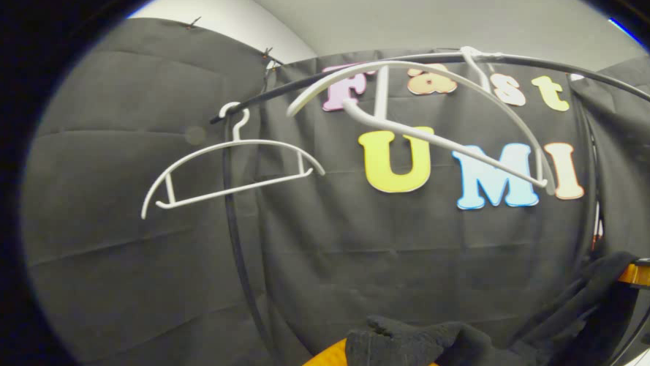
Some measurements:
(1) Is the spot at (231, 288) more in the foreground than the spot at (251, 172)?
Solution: yes
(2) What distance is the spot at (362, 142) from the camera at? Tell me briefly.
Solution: Estimated at 1.009 m.
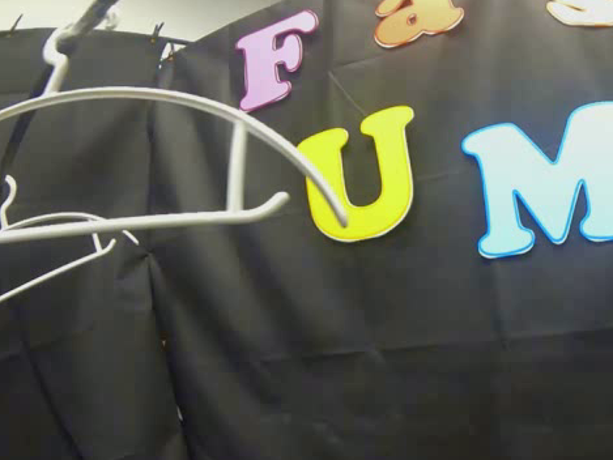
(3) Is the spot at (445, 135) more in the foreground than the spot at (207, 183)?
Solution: yes
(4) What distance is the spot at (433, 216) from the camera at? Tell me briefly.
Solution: Estimated at 0.762 m.
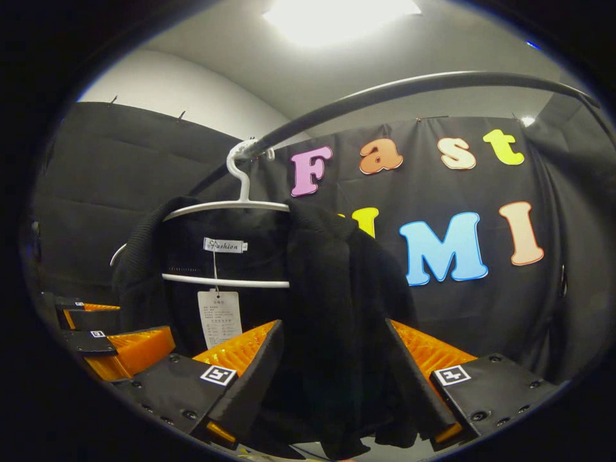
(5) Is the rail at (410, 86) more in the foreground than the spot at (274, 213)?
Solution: yes
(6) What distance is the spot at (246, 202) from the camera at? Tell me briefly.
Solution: Estimated at 0.225 m.
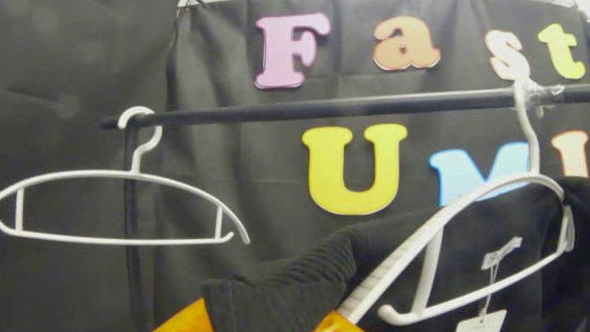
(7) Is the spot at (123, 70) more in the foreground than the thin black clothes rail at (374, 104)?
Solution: no
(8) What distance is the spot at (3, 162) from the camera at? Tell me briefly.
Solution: Estimated at 0.515 m.
